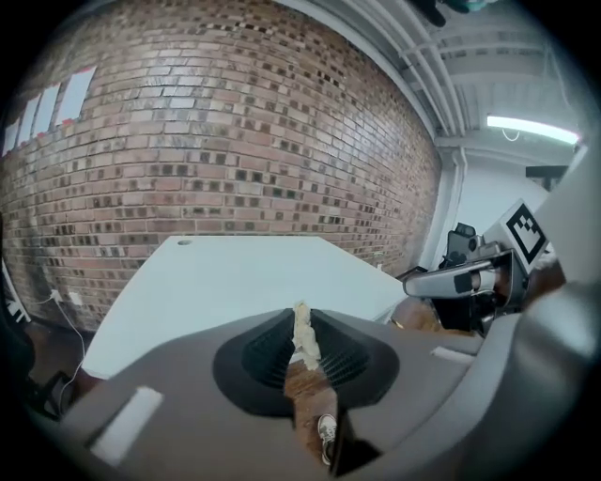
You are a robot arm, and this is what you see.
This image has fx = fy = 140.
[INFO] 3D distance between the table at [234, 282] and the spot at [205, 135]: 604 mm.
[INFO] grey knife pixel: Grey knife not visible.
